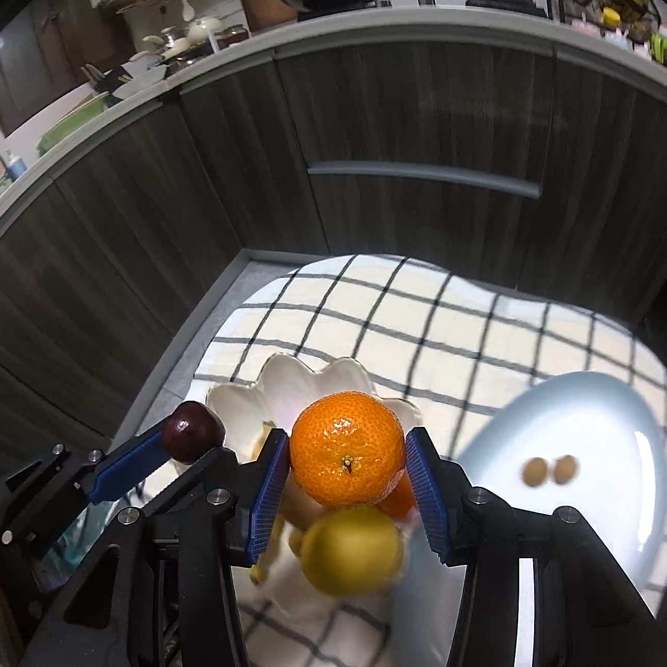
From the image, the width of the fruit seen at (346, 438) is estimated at 0.042 meters.
